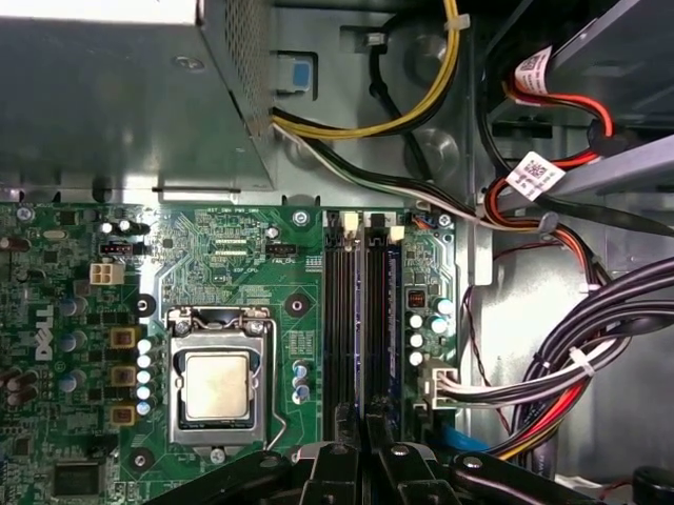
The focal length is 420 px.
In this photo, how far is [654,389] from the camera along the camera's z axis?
239mm

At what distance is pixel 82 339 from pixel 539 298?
239 mm

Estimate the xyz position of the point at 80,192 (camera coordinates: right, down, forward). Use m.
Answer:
(-0.129, -0.034, 0.209)

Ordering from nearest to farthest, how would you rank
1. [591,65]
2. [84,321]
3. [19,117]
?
[19,117]
[591,65]
[84,321]

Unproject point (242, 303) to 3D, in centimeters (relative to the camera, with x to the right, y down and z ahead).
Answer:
(-4.6, 2.2, 20.6)

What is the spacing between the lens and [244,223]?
0.681 feet

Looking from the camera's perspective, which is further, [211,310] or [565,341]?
[211,310]

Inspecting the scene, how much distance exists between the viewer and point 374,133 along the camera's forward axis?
180 mm

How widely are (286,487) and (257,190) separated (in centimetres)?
14.9

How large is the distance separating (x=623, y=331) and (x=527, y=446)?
2.27 inches

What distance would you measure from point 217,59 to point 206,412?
168mm

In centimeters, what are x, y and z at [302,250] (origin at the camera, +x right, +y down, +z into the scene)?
(-1.6, -0.4, 20.9)

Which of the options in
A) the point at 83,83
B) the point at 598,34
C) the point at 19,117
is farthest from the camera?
the point at 598,34

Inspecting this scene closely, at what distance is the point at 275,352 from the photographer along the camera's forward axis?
8.04 inches

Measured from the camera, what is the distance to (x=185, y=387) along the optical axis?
19.8 centimetres

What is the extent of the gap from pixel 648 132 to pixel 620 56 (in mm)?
105

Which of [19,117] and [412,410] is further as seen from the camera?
[412,410]

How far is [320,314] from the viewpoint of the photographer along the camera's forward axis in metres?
0.209

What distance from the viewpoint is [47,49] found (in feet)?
0.246

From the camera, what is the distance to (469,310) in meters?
0.219

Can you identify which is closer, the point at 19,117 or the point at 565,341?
the point at 19,117

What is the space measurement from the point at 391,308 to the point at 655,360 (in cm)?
17.0

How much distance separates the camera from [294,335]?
208 millimetres
